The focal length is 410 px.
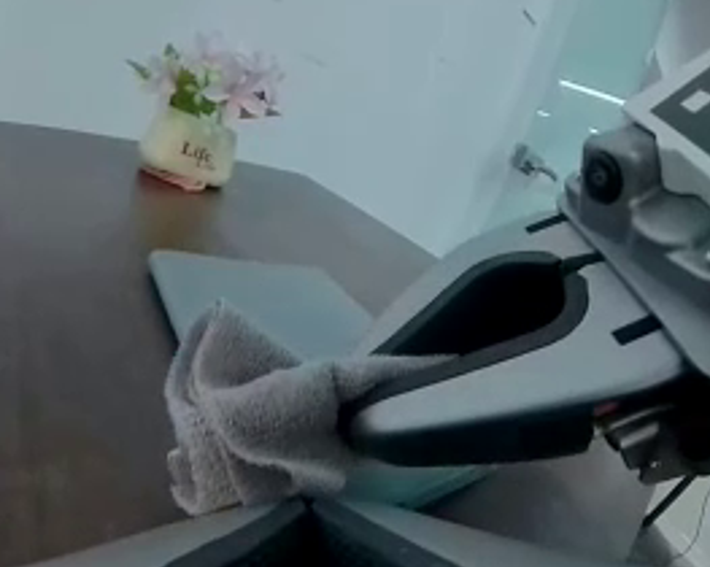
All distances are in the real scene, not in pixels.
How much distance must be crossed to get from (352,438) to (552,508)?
0.167 meters

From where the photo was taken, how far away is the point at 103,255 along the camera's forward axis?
0.269 meters

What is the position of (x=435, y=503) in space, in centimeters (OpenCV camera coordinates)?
(4.2, 10.9, 18.8)

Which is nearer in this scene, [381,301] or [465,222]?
[381,301]

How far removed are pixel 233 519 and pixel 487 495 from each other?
6.54 inches

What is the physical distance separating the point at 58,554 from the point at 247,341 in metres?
0.096

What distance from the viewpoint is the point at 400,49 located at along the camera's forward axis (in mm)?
896

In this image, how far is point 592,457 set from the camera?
0.917 ft

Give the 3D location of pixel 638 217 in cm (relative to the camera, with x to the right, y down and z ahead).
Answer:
(9.3, -2.2, 12.2)

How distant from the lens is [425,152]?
1.102 m

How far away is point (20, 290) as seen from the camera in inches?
7.71

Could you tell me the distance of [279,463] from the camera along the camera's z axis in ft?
0.338

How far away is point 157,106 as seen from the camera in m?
0.462

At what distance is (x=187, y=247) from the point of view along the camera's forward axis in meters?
0.337

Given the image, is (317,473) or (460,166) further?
(460,166)

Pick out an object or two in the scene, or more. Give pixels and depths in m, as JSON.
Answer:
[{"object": "cloth", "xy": [244, 422], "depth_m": 0.101}]

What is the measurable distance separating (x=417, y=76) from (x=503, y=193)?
524mm

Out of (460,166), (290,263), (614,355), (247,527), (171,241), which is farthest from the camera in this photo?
(460,166)
